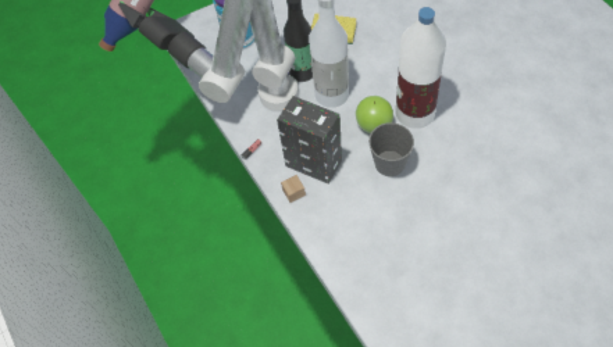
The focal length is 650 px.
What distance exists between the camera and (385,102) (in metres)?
1.356

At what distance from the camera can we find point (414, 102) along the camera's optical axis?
131.7 cm

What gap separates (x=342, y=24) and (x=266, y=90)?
0.261 m

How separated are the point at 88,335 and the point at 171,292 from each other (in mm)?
1097

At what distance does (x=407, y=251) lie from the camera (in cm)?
125.7

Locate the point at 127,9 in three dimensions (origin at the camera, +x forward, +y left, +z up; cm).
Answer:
(134.9, 35.0, 32.7)

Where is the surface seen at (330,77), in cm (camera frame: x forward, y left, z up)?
(134.8, -4.8, 19.9)

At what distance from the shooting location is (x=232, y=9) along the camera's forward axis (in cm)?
118.8

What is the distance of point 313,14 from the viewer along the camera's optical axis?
1.585m

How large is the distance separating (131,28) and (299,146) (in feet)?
1.451

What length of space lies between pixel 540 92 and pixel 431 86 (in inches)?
12.51

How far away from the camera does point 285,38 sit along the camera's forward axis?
1.375 meters

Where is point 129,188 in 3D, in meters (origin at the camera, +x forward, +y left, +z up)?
(2.221, 0.555, -0.043)

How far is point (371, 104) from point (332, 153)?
0.146m

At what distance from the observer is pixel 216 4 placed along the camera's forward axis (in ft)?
4.729

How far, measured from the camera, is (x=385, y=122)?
1351mm

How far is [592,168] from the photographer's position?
1.316m
